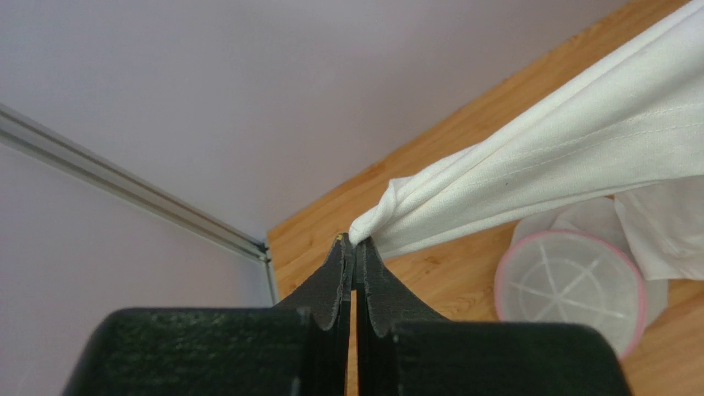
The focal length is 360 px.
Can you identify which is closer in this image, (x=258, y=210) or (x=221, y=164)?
(x=221, y=164)

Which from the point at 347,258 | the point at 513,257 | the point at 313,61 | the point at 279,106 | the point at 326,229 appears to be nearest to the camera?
the point at 347,258

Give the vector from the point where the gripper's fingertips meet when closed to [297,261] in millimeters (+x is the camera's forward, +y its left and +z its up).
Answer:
(540, 114, -97)

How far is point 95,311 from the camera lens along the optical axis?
419 millimetres

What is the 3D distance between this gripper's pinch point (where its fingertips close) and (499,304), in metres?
0.381

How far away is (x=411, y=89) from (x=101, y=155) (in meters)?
0.488

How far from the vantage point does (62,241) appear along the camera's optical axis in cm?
43.0

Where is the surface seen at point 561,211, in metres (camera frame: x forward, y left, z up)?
(0.455, -0.263, -0.013)

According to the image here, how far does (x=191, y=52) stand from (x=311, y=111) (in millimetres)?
189

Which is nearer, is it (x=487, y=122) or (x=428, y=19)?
(x=428, y=19)

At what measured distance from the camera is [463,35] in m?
0.552

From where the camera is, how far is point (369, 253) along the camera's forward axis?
0.119 m

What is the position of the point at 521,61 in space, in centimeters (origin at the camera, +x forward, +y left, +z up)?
(63.1, -29.2, 25.0)

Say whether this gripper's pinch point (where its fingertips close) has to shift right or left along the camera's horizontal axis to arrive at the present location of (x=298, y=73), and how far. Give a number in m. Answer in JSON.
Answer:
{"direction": "left", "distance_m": 0.083}

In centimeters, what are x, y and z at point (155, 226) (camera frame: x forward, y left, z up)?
(57.8, 32.8, -4.1)

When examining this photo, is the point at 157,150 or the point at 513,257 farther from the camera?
the point at 157,150

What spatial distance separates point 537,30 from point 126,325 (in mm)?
709

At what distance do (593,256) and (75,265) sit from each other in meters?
0.611

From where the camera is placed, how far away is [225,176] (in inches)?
24.30

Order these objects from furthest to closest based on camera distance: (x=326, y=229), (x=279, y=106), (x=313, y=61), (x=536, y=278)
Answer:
(x=326, y=229), (x=279, y=106), (x=313, y=61), (x=536, y=278)

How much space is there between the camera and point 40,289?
382mm

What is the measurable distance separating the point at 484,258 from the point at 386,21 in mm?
368

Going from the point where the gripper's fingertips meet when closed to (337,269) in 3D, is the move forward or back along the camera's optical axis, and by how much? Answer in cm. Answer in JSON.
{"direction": "back", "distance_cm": 4.6}

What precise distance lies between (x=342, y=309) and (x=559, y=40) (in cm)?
72.2

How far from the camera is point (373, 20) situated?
491mm

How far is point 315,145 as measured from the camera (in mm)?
629

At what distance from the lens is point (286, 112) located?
0.559 m
